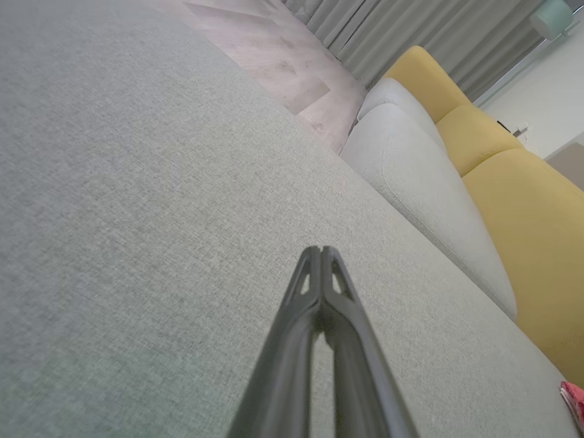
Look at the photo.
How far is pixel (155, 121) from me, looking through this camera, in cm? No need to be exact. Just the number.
22
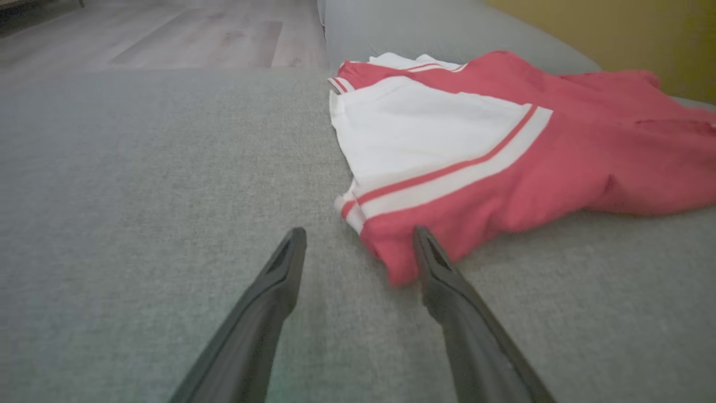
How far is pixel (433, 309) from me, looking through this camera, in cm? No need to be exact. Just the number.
9
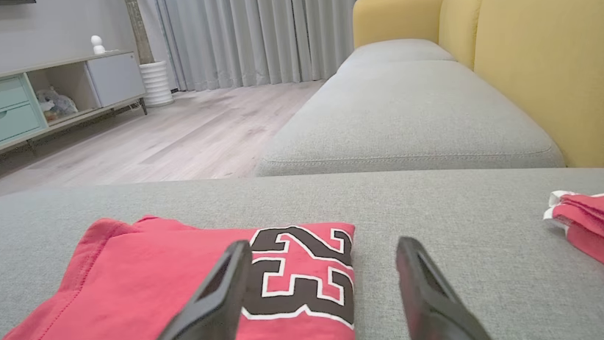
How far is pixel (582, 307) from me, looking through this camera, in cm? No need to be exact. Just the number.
20
